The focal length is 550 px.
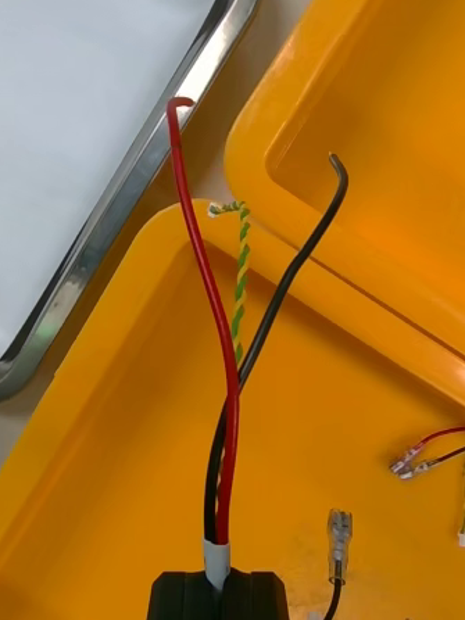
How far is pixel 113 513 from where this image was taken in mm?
294

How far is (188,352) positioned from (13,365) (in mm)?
85

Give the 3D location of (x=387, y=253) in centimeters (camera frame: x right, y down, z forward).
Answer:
(7.6, -2.8, 27.0)

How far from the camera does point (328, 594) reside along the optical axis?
0.980 ft

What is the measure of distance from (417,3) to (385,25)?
17 mm

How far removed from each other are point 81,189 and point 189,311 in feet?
0.262

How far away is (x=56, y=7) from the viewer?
0.255 metres

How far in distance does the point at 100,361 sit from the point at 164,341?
67 mm

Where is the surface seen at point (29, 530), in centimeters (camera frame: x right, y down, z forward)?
(-11.2, 12.3, 29.7)

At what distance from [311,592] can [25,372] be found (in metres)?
0.195

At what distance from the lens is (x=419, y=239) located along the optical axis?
269 mm

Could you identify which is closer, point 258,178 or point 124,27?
point 258,178

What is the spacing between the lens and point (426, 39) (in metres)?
0.254

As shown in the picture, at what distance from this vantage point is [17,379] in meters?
0.256

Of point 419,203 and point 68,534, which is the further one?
point 68,534

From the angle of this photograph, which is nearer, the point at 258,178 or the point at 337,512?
the point at 258,178

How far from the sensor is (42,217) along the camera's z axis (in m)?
0.269

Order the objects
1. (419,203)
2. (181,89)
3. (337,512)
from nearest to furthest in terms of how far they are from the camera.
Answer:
(181,89), (419,203), (337,512)

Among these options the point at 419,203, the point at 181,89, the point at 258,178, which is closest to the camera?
the point at 258,178

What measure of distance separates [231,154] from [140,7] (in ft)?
0.350

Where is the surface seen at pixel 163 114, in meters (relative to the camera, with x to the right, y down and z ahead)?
(-0.032, -0.091, 0.257)

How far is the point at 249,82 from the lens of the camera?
0.860 feet

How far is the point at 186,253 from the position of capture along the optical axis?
0.213 meters
